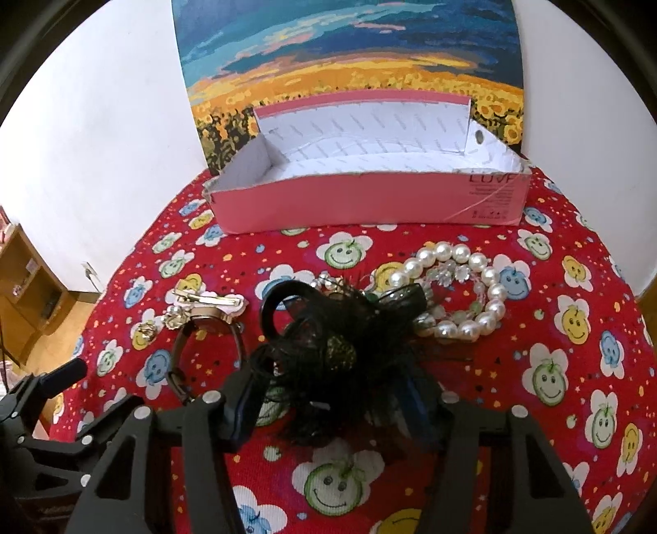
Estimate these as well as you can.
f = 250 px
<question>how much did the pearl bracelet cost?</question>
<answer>i can't tell the price of the bracelet from a photo.</answer>
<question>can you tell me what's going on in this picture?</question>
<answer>black gripper jaws are reaching over a red, flower-patterned cloth with a pearl bracelet, some hair accessories and an open pink box on it, with a painting behind.</answer>
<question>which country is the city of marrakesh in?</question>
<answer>morocco</answer>
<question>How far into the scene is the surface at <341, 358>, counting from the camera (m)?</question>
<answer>0.09</answer>
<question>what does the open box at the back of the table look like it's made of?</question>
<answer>cardboard</answer>
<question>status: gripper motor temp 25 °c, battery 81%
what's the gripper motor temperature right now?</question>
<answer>the gripper motor is at 25 °c.</answer>
